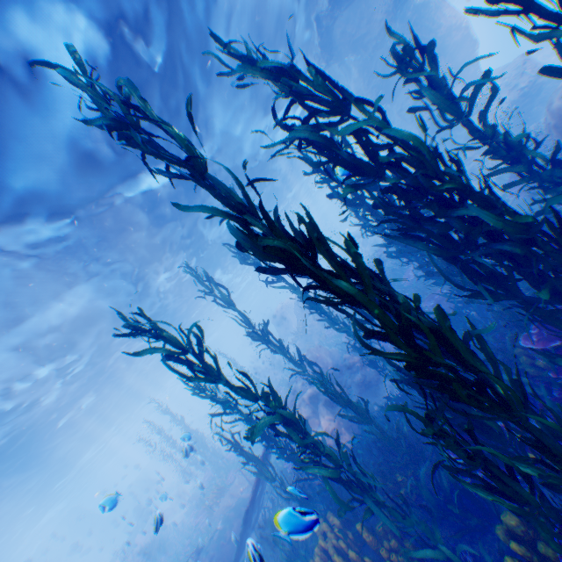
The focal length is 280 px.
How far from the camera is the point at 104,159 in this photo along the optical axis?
931 cm

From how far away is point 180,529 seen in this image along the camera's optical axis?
71.6ft

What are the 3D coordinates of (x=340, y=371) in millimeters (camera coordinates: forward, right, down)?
(16250, 3428, 5205)

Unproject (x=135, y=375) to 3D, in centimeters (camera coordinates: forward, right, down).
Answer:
(2927, -1514, 983)

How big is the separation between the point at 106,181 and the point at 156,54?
172 inches

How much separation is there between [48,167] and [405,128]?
2307 cm

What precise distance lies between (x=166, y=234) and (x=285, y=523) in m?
15.2

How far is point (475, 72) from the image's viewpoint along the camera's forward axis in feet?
63.7

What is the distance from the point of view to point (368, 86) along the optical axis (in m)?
18.1

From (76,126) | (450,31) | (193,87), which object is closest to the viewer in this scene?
(76,126)

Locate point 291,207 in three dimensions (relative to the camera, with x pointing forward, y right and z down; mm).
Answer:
(39719, 1552, -10364)

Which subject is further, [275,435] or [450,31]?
[450,31]

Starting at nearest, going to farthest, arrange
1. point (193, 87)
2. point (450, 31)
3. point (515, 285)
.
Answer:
point (515, 285)
point (193, 87)
point (450, 31)

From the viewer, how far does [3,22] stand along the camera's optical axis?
17.9 ft

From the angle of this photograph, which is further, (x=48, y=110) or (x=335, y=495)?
(x=48, y=110)

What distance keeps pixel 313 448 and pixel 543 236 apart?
4340 mm

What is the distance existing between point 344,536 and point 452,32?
25.7m

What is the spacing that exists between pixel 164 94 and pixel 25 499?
3657cm

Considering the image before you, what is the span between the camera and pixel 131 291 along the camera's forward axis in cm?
1678

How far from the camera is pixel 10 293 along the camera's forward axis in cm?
969

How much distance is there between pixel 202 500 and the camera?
1875 cm

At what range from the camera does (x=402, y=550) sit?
432 cm

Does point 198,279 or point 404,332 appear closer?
point 404,332
